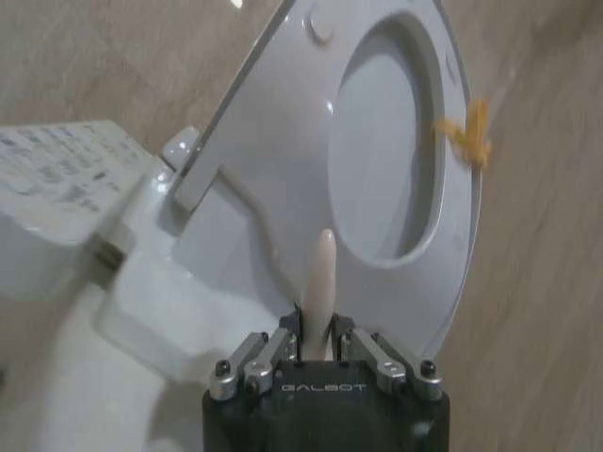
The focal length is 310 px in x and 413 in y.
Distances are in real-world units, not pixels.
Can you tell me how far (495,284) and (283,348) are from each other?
2.178 feet

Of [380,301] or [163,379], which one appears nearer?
[163,379]

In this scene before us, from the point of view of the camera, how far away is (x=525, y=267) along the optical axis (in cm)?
64.9

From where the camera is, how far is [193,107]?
543 mm

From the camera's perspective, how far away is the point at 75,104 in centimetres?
46.6

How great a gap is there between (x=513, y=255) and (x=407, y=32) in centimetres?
46.4

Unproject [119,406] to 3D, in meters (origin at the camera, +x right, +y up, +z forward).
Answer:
(-0.139, -0.100, 0.232)

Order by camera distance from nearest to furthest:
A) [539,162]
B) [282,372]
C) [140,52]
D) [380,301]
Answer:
[282,372], [380,301], [140,52], [539,162]

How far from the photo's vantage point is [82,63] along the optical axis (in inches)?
18.30

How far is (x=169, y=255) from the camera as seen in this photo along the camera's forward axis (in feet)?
1.04

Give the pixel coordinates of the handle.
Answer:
(323, 273)

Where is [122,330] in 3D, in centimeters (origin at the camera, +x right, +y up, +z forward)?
(-15.2, -6.3, 25.8)

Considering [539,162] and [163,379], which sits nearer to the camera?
[163,379]

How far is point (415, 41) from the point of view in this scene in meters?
0.43

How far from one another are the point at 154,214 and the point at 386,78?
314 mm

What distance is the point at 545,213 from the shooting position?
2.184 ft

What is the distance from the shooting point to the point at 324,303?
7.04 inches

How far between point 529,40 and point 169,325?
1145mm

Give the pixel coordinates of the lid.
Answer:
[273, 141]
